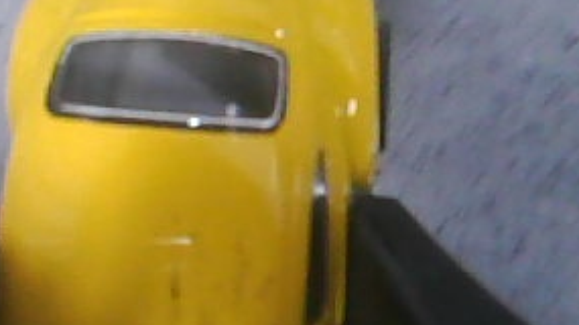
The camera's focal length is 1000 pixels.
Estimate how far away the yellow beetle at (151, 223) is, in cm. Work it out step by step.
Actual size ≈ 3.6 cm
Opposite edges: (1, 214), (344, 236)
Size in the image = sqrt((344 - 1)^2 + (236 - 214)^2) = 344 px
Distance = focal length * actual size / size in the image = 1000 * 3.6 / 344 = 10.5 cm
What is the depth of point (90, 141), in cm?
10.0
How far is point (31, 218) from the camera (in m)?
0.101
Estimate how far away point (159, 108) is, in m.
0.100
